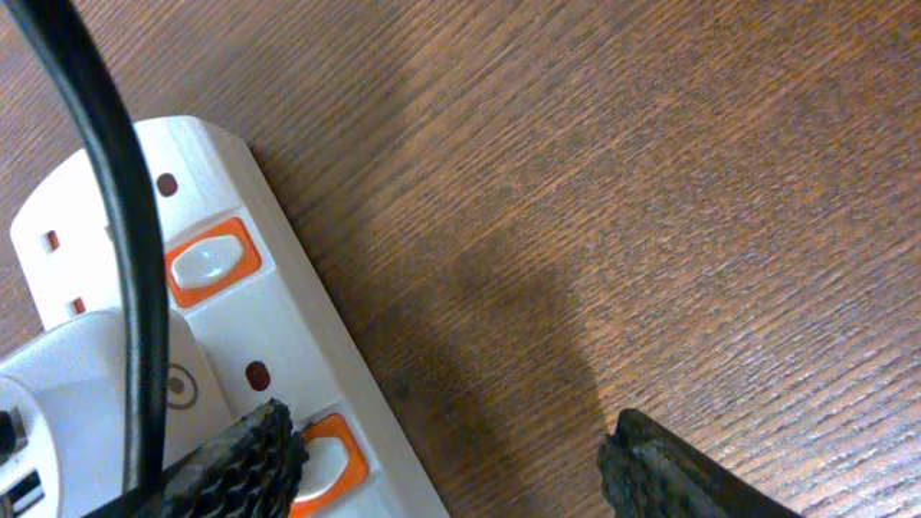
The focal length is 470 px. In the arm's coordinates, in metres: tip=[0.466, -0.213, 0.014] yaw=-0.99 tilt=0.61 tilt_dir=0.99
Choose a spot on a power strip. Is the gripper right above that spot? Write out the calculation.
Power strip: at (274, 343)
Going straight down, the gripper lands at: (480, 408)
Error right in the image ≈ -0.040 m
Error up in the image ≈ 0.017 m
Image right, in the arm's axes = (cos(yaw), sin(yaw)) = (cos(-0.99), sin(-0.99)) = (0.549, -0.836)
Image up, in the arm's axes = (-sin(yaw), cos(yaw)) = (0.836, 0.549)
Move = error right × image right + error up × image up = -0.040 × (0.549, -0.836) + 0.017 × (0.836, 0.549) = (-0.008, 0.043) m
Goal = tip + move = (0.466, -0.213) + (-0.008, 0.043) = (0.458, -0.170) m
Distance to move = √((-0.008)² + 0.043²) = 0.044 m
Lined up (within 0.02 m)? 0.044 ≥ 0.02, so no
